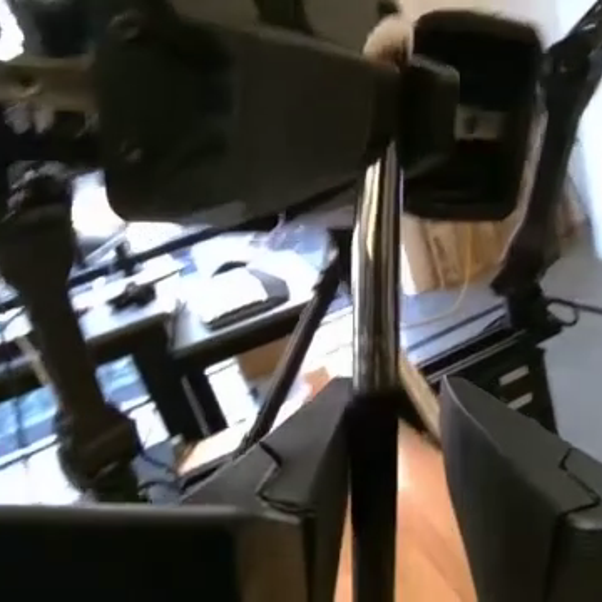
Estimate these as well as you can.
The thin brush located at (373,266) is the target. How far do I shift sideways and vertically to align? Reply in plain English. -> Translate 0.2 inches left and 1.1 inches up.
